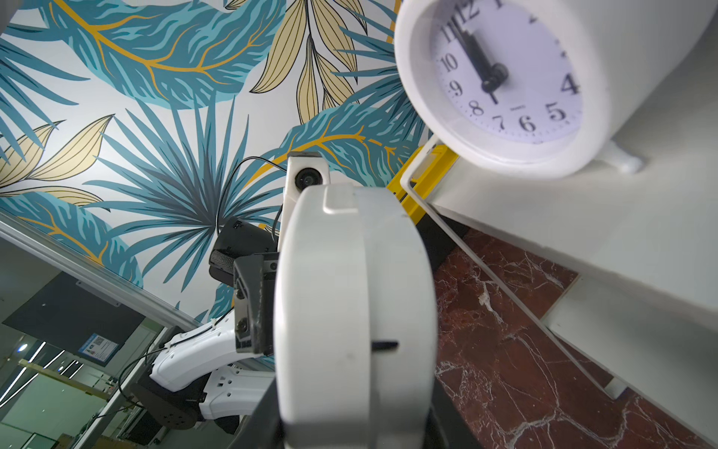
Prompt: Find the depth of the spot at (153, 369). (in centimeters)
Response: Measured from the camera, the spot at (153, 369) is 37.1 cm away.

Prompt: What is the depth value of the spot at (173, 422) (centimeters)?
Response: The spot at (173, 422) lies at roughly 38.6 cm from the camera.

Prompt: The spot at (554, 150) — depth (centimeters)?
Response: The depth of the spot at (554, 150) is 9.8 cm.

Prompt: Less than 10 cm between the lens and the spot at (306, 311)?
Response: Yes

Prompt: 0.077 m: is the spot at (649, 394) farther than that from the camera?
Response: Yes

